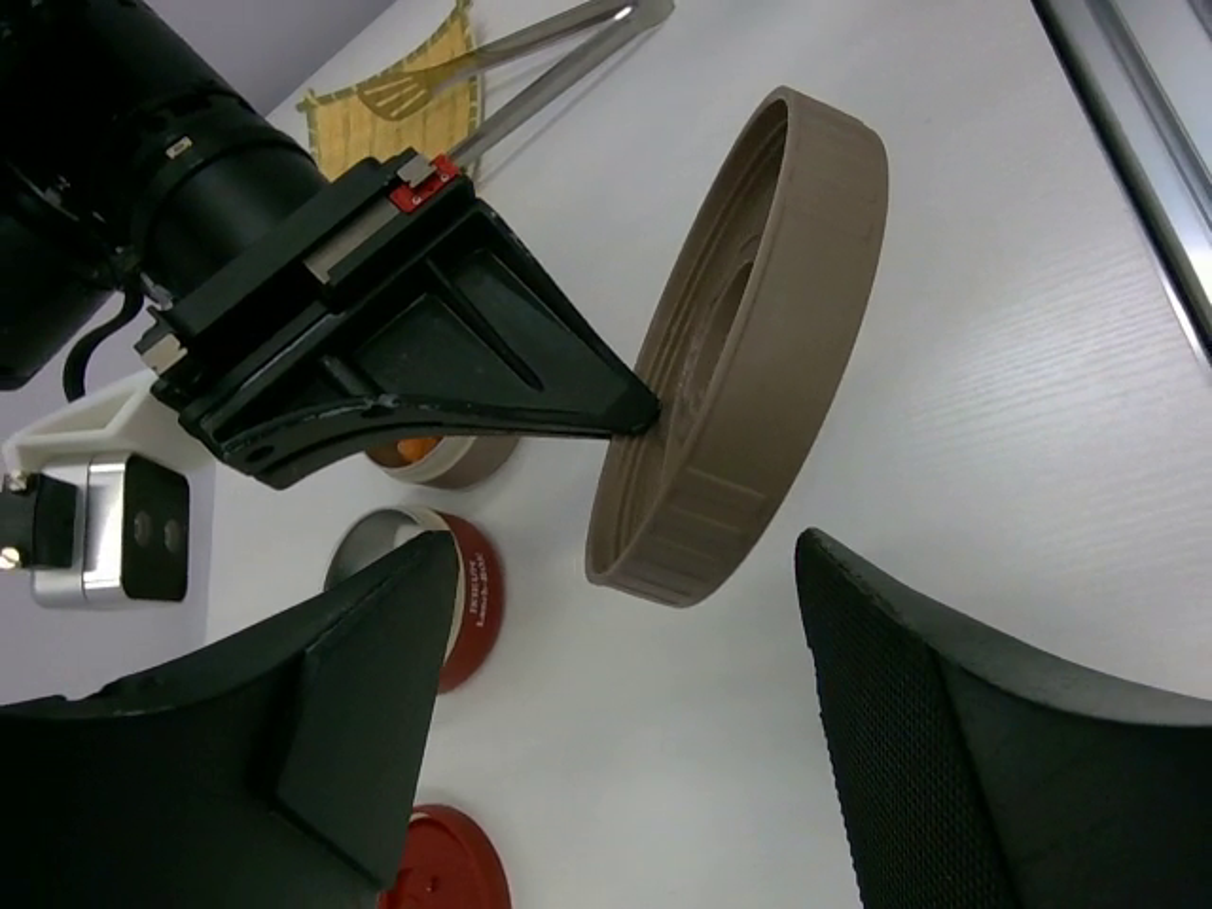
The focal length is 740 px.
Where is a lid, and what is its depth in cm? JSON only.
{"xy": [758, 360], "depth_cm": 11.4}
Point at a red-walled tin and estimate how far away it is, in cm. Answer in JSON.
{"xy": [470, 603], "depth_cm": 42.0}
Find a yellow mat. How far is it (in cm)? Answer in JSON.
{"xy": [345, 137], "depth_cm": 66.9}
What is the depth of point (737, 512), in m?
0.125
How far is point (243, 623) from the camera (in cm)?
59.4
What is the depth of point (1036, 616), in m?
0.292
